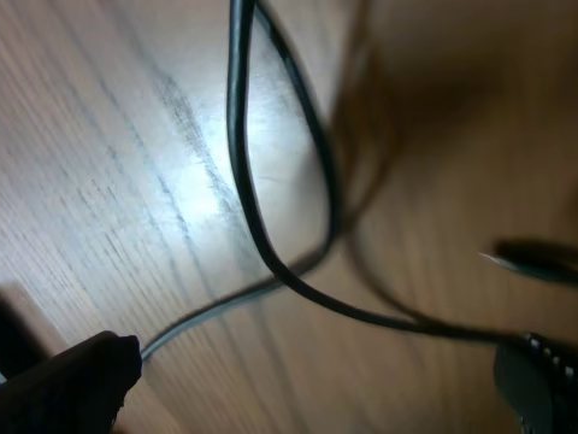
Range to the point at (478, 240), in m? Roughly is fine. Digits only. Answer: 0.14
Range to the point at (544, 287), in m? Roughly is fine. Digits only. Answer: 0.14
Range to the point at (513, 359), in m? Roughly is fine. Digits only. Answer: 0.09
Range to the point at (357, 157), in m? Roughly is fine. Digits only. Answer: 0.14
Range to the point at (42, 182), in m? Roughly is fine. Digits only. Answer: 0.17
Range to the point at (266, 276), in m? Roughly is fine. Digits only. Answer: 0.17
